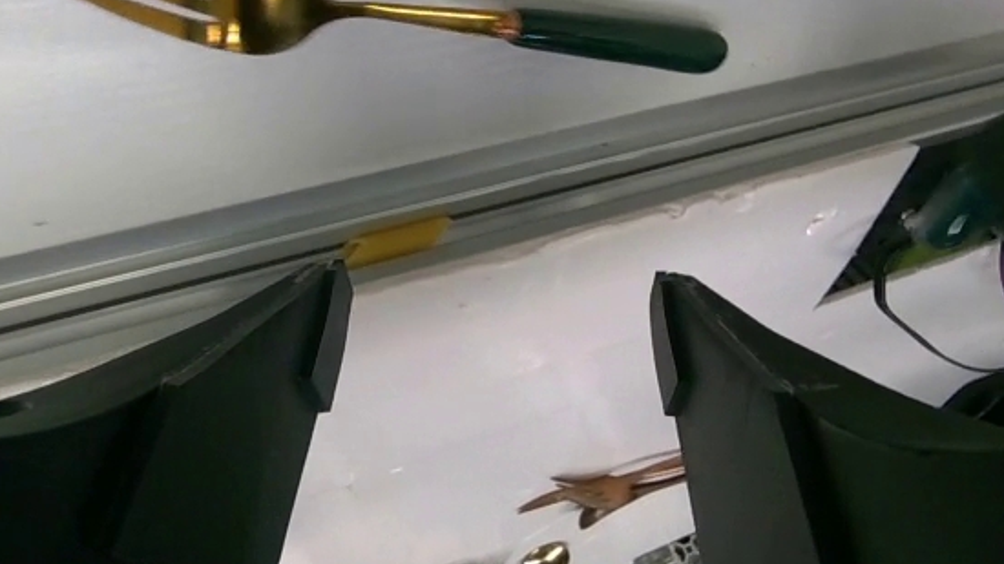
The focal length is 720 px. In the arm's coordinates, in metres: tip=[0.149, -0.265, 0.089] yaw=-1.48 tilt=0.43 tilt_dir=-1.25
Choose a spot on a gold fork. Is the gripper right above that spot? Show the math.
Gold fork: at (380, 15)
Where the gripper would land: (388, 77)
Error right in the picture ≈ -0.002 m
Error up in the picture ≈ 0.028 m
Picture right, in the arm's axes = (cos(yaw), sin(yaw)) = (cos(-1.48), sin(-1.48)) = (0.091, -0.996)
Picture up, in the arm's axes = (-sin(yaw), cos(yaw)) = (0.996, 0.091)
Move = error right × picture right + error up × picture up = -0.002 × (0.091, -0.996) + 0.028 × (0.996, 0.091) = (0.028, 0.005) m
Target = tip + move = (0.149, -0.265) + (0.028, 0.005) = (0.177, -0.260) m
Length of the move = √(0.028² + 0.005²) = 0.028 m
Lined up (within 0.02 m)? 0.028 ≥ 0.02, so no
